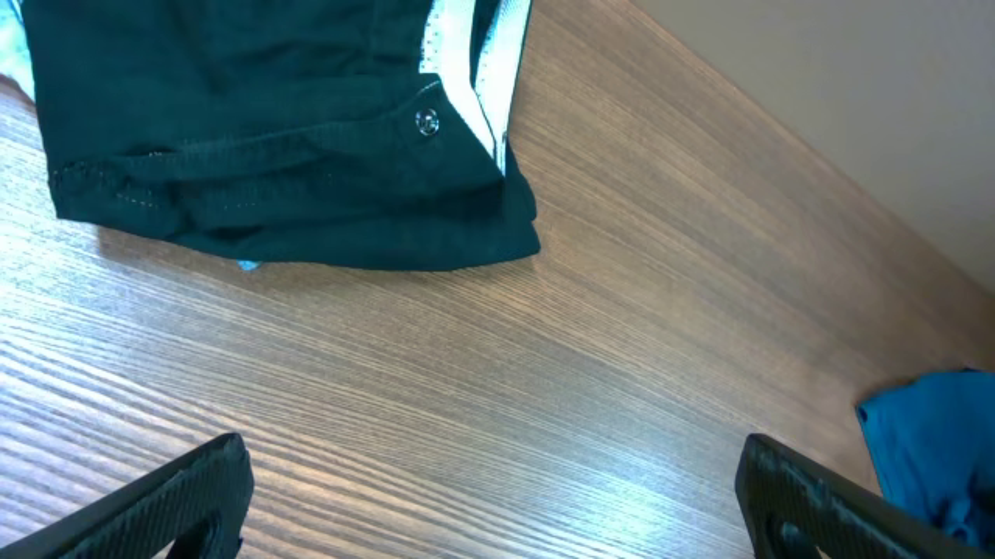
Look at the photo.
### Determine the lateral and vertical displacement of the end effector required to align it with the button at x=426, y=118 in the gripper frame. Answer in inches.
1.6 in left and 1.2 in up

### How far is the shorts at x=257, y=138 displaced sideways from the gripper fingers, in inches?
4.3 in left

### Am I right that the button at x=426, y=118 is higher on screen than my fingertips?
yes

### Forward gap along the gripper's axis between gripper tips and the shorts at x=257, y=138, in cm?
16.3 cm

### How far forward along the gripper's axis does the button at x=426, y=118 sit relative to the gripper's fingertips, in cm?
21.8 cm

